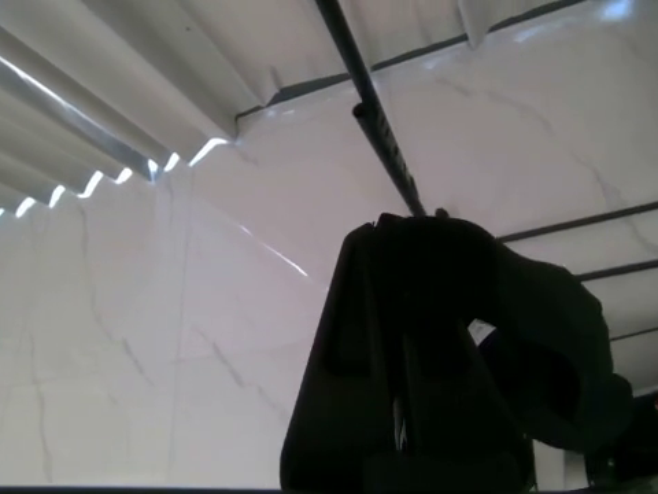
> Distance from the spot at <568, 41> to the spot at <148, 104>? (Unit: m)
It's about 1.33 m.
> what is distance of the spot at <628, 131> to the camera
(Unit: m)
The camera is 1.15 m from the spot at <628, 131>.
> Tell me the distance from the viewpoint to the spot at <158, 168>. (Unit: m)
Around 1.78 m.
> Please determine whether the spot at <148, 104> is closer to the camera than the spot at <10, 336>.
Yes.
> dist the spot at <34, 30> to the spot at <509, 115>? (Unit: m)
That's roughly 1.32 m.
